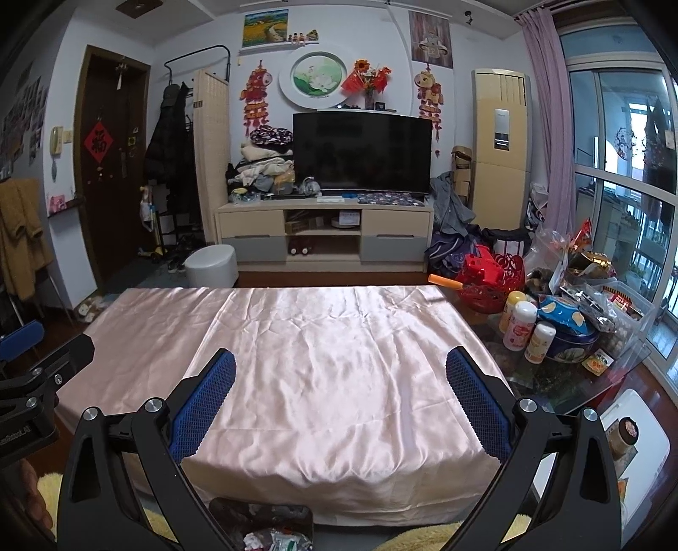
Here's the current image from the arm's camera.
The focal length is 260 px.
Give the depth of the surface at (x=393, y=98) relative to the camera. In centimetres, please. 173.4
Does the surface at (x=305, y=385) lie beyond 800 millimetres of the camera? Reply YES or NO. NO
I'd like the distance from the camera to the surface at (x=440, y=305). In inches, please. 25.1
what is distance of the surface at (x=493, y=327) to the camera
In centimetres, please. 55.3
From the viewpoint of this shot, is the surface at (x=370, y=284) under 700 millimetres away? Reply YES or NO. NO
